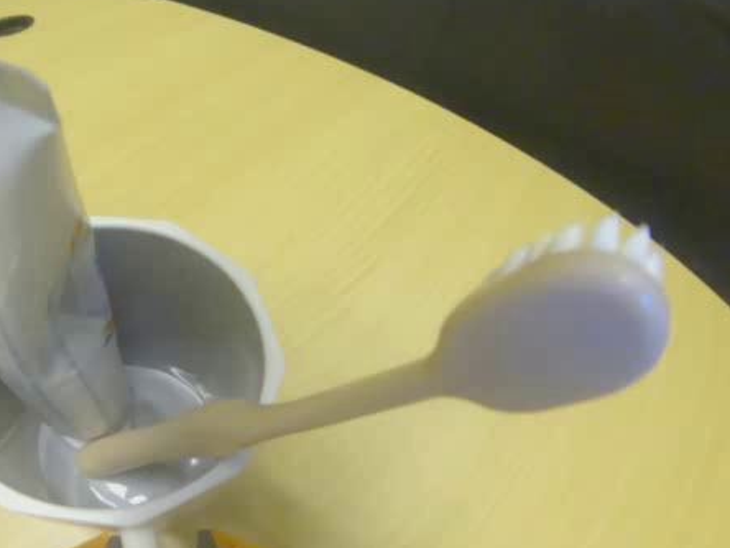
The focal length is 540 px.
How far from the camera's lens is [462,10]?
43.1 cm

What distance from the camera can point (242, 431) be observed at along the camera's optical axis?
0.353 ft

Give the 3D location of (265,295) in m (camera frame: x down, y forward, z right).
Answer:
(0.012, 0.269, -0.050)

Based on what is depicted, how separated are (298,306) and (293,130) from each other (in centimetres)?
16.2

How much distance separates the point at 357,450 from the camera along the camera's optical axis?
0.223 meters

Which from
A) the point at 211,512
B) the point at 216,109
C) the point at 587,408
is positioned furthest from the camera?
the point at 216,109

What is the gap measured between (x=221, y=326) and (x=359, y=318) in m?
0.122

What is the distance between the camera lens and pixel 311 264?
288 mm

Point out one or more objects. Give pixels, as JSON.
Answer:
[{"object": "brush", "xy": [548, 323]}, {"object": "cup", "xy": [235, 348]}]

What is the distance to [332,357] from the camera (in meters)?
0.253

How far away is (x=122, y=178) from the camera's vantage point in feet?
0.998

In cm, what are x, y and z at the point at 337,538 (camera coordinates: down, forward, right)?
(11.7, 19.5, -0.3)

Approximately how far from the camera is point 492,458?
9.16 inches

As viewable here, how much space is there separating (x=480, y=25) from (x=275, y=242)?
1.024 feet

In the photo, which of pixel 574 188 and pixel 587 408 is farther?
pixel 574 188

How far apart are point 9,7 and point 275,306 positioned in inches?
21.69

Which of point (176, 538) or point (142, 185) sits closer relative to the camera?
point (176, 538)

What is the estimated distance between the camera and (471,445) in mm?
235
